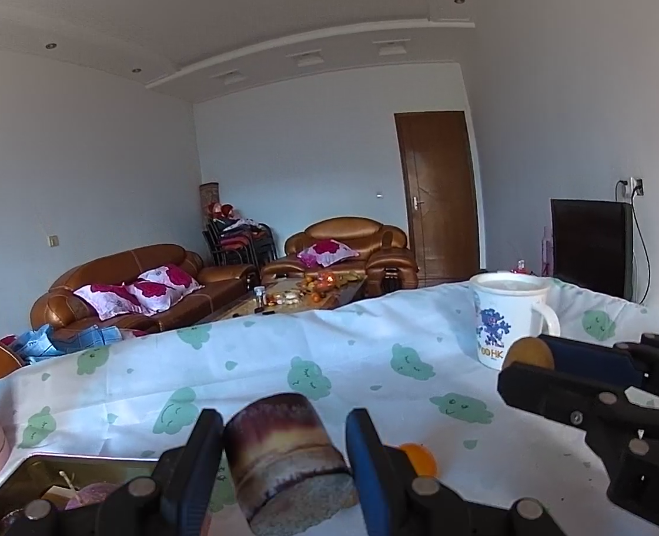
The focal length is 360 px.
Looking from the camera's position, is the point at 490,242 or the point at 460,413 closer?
the point at 460,413

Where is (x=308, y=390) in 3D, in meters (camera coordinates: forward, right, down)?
(0.361, -0.021, 0.128)

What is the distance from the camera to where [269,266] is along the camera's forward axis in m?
3.617

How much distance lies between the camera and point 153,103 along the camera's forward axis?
11.857 ft

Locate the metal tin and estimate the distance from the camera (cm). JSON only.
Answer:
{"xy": [0, 490], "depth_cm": 12.9}

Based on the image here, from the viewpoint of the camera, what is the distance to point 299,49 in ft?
11.234

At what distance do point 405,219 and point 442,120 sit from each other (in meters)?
1.350

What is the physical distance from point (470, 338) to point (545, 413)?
0.346 meters

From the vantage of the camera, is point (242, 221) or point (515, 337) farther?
point (242, 221)

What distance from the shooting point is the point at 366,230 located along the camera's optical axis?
3.895m

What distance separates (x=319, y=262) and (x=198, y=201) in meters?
2.032

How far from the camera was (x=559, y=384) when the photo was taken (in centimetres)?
10.6

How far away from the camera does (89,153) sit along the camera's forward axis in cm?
265.4

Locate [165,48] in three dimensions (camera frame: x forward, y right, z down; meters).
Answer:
(2.844, -1.508, -2.284)

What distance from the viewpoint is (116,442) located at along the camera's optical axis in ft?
0.884

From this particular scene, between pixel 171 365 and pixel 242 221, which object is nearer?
pixel 171 365

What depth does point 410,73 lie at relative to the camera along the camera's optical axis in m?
3.979

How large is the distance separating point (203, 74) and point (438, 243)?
3.426 meters
